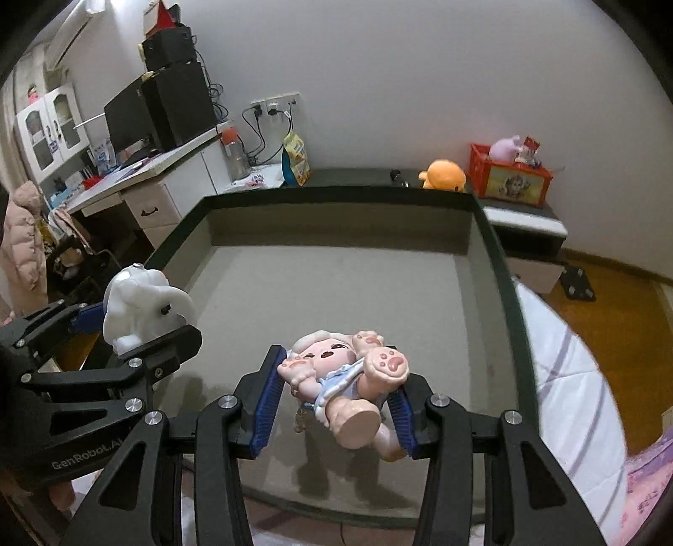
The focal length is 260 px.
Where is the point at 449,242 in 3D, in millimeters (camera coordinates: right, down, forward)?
(108, -42, 220)

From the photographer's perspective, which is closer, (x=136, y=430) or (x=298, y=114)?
(x=136, y=430)

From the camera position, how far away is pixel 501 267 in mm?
139

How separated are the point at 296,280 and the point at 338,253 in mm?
47

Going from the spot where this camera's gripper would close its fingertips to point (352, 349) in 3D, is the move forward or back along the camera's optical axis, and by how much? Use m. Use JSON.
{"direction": "back", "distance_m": 0.026}

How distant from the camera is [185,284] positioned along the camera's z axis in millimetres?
229

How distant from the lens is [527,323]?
159 millimetres

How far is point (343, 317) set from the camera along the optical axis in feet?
0.620

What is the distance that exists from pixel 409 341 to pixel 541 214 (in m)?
1.004

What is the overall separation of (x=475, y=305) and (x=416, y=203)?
10.1cm

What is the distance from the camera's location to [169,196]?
0.764 meters

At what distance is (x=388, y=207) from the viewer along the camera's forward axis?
219mm

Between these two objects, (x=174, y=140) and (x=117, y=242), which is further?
(x=117, y=242)

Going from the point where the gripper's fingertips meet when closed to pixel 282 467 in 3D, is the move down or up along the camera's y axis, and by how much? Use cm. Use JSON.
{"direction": "down", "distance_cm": 6.7}

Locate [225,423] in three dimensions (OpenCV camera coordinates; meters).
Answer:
(-0.031, 0.040, 0.064)

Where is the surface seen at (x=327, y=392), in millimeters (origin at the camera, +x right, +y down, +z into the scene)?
(-1, 36, 85)

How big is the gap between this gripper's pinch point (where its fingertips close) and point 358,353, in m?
0.033

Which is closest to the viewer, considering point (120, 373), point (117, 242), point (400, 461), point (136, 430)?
point (136, 430)

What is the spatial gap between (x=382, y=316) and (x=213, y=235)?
0.207 metres

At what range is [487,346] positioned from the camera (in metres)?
0.140

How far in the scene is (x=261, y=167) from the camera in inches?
44.41

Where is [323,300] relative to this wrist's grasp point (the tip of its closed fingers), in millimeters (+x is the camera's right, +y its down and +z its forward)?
(-7, -27, 72)

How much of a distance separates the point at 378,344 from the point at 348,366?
0.055 feet

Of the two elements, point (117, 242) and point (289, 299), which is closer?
point (289, 299)

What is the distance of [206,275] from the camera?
0.242 metres

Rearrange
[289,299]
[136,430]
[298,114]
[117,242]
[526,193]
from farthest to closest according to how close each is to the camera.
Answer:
[117,242], [298,114], [526,193], [289,299], [136,430]

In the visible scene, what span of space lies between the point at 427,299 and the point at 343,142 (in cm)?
104.7
